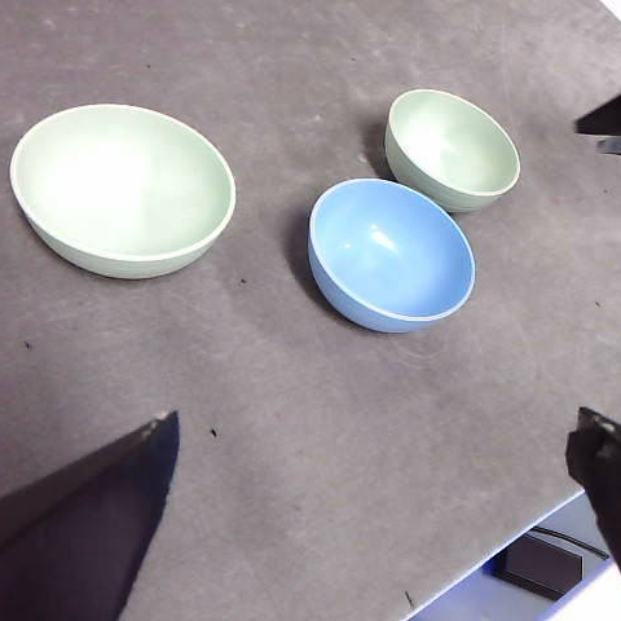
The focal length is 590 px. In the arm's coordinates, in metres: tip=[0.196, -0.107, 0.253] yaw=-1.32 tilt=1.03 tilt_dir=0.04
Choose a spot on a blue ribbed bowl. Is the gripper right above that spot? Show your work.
Blue ribbed bowl: pixel (391, 252)
Where the gripper would land: (225, 619)
Offset right in the picture: about 0.096 m
Offset up in the picture: about 0.284 m
Picture right, in the arm's axes = (cos(yaw), sin(yaw)) = (cos(-1.32), sin(-1.32)) = (0.248, -0.969)
Picture up, in the arm's axes = (-sin(yaw), cos(yaw)) = (0.969, 0.248)
Move = offset right * picture right + offset up * picture up = 0.096 * (0.248, -0.969) + 0.284 * (0.969, 0.248) = (0.299, -0.023) m
Goal = tip + move = (0.196, -0.107) + (0.299, -0.023) = (0.495, -0.130) m
Length of the move = sqrt(0.299^2 + (-0.023)^2) = 0.300 m
Lined up (within 0.02 m)? 0.300 >= 0.02, so no
